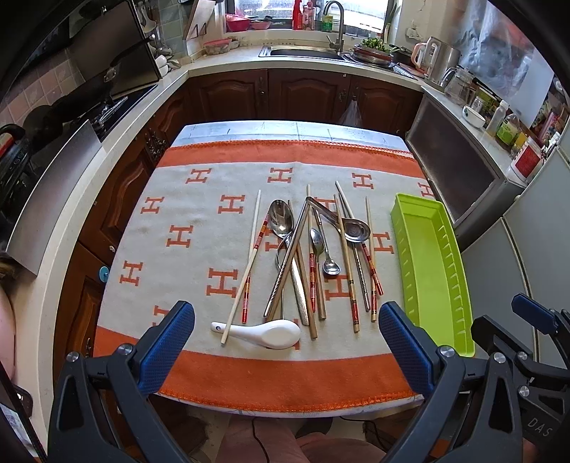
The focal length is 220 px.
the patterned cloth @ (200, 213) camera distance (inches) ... 14.8
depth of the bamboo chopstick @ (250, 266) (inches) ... 12.7
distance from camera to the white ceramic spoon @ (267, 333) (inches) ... 10.2
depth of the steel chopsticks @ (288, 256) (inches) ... 12.7
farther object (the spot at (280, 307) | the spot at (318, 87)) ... spot at (318, 87)
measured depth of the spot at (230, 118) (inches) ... 35.4
